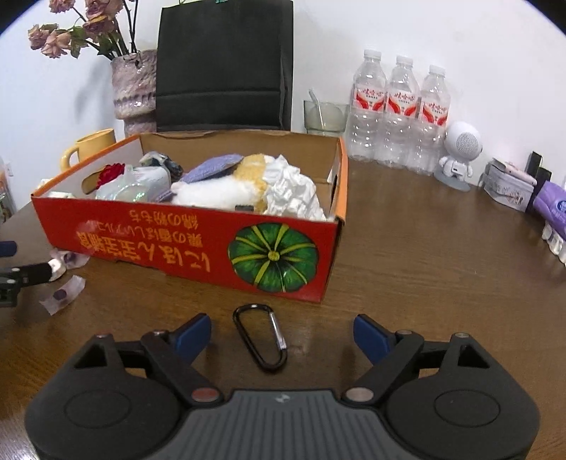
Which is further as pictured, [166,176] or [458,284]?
[166,176]

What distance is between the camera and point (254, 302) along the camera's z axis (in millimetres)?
194

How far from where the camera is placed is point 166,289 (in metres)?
0.20

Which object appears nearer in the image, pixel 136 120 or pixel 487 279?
pixel 487 279

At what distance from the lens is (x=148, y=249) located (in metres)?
0.19

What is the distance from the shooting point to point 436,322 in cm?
18.2

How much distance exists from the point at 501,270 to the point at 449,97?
34.3 centimetres

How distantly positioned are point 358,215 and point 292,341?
0.19m

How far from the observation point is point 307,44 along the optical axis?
40.2 cm

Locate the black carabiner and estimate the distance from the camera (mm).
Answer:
(260,338), 170 mm

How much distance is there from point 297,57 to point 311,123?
15.8cm

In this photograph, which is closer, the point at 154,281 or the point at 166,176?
the point at 154,281

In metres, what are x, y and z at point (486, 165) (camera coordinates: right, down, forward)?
(0.465, -0.204, 0.445)

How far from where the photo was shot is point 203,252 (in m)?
0.18

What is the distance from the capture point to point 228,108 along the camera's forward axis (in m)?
0.41

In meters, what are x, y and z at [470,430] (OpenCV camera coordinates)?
(0.039, 0.037, 0.035)

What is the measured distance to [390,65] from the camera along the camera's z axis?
1.271 ft

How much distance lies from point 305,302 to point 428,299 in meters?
0.11
